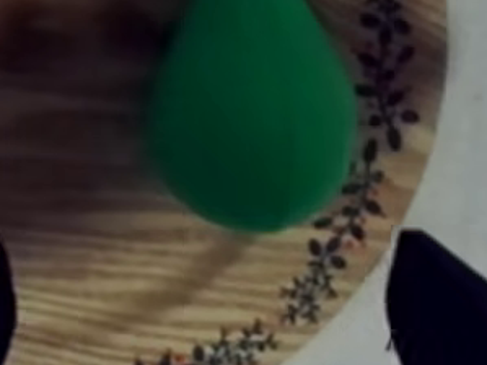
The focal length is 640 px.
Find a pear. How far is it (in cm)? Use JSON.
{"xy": [248, 101], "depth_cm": 16.6}
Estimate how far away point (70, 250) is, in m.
0.221
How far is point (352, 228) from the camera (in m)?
0.227
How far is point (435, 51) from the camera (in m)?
0.211
